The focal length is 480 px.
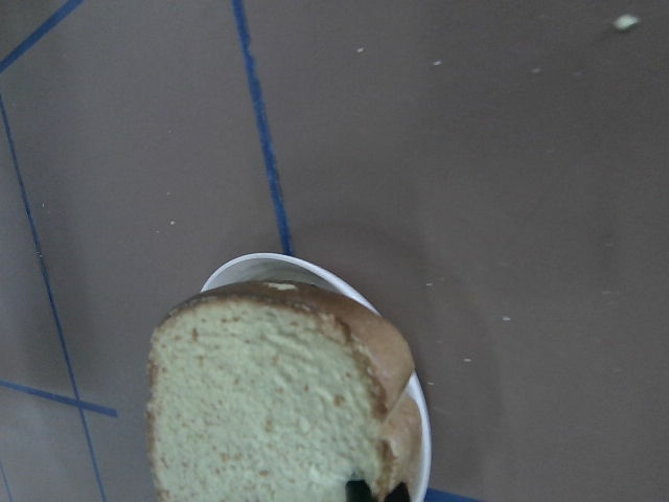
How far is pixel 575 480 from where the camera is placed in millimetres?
244

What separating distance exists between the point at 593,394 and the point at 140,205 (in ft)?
1.22

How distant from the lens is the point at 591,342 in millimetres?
227

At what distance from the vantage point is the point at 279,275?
319 mm

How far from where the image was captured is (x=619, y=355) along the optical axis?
0.22m

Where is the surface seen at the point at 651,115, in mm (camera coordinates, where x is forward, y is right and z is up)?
(195, 128, 54)

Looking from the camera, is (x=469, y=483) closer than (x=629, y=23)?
No

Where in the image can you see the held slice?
(272, 408)

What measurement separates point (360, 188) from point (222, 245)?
0.14 metres

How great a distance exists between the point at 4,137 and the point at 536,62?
1.965ft

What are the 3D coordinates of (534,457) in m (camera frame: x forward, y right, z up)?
(0.255, 0.105, -0.110)

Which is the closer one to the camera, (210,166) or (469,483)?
(469,483)

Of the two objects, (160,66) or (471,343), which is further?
(160,66)

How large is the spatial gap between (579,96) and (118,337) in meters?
0.47

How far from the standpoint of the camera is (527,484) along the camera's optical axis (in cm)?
26.0

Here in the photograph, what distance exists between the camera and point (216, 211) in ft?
1.20

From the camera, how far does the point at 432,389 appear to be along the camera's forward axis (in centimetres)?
28.4

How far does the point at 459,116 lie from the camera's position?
241 millimetres
